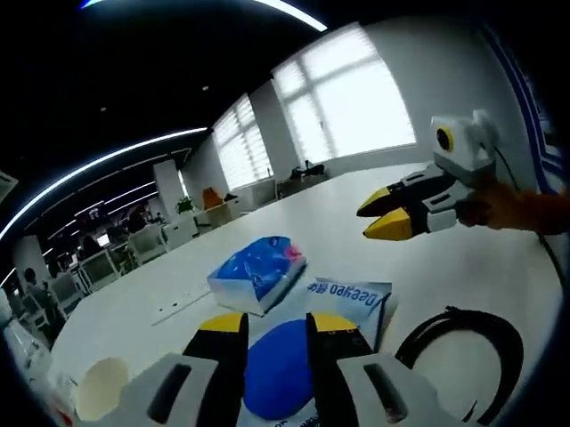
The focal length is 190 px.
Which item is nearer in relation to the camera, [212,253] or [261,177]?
[212,253]

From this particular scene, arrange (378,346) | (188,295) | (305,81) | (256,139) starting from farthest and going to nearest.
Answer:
(256,139)
(305,81)
(188,295)
(378,346)

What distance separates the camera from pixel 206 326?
0.08 meters

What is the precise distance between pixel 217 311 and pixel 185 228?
287.7 cm

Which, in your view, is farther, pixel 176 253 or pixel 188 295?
pixel 176 253

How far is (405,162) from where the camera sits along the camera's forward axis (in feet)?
5.50

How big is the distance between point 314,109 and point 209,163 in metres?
3.31

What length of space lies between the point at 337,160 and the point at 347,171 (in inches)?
7.78

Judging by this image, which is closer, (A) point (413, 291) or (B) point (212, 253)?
(A) point (413, 291)

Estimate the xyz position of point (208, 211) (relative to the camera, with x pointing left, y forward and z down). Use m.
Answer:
(1.218, 2.982, -0.229)

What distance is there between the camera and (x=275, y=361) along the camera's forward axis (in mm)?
133

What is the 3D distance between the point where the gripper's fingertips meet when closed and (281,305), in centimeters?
8.8

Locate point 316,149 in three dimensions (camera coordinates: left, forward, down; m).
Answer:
(-0.494, 2.500, -1.068)

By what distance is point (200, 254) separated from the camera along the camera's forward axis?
0.57 m

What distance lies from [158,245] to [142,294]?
2.22 m

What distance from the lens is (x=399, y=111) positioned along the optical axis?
4.948 feet

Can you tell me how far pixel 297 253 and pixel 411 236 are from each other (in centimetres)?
19.5

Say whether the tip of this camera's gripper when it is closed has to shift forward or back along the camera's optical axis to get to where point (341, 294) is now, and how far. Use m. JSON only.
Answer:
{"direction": "forward", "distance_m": 0.061}

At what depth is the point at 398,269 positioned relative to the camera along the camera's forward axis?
219 millimetres

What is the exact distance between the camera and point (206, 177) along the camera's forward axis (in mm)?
4810

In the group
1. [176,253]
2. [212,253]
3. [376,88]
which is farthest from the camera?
[376,88]

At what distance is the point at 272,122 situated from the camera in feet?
9.13

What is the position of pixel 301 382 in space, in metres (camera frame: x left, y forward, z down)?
(-0.015, 0.108, 0.122)

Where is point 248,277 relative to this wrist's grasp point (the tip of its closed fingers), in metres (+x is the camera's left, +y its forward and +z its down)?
(0.040, 0.109, 0.017)

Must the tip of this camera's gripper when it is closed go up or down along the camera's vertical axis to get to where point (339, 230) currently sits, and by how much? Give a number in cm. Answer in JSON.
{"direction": "up", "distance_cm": 3.7}

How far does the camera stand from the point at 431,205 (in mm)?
140

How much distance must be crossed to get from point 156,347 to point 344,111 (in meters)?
2.62
